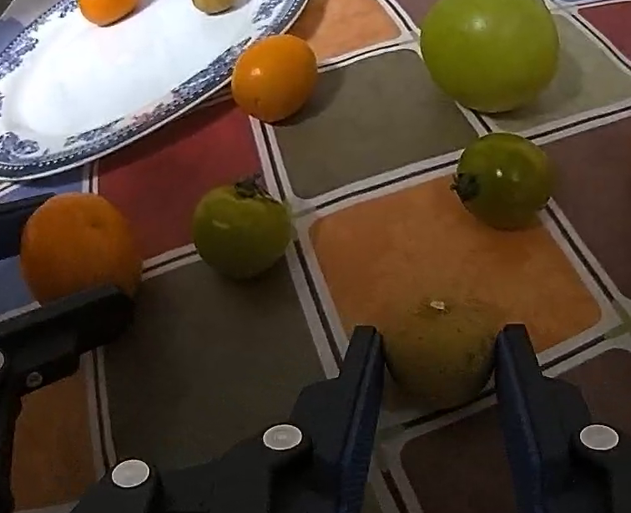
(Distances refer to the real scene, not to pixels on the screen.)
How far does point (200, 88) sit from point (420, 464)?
0.161 m

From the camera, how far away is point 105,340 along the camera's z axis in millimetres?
143

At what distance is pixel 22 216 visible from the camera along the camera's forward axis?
0.499ft

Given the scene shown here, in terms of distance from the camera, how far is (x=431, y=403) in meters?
0.121

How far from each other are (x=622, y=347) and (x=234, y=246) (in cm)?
11.2

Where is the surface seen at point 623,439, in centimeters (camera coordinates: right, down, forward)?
(4.9, 3.3, 7.1)

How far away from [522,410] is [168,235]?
13.3 cm

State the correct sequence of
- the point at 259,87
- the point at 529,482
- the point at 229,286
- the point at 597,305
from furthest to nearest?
the point at 259,87 > the point at 229,286 > the point at 597,305 > the point at 529,482

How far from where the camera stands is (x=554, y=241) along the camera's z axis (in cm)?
14.4

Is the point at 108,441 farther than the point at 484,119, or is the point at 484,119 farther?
the point at 484,119

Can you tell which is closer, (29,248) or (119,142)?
(29,248)

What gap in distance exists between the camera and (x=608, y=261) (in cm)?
13.6

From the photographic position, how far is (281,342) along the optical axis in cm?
14.7

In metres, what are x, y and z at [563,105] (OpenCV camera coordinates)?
(0.093, -0.057, 0.173)

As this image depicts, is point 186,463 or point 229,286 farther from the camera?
point 229,286

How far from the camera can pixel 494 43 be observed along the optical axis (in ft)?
0.487

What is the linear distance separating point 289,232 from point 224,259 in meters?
0.021

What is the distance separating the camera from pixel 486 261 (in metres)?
0.146

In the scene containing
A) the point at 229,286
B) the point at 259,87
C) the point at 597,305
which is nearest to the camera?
the point at 597,305

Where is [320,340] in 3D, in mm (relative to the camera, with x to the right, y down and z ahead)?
(1, 24, 144)

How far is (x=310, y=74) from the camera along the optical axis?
18.5cm

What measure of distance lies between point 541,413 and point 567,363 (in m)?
0.048

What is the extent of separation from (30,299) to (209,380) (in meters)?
0.088
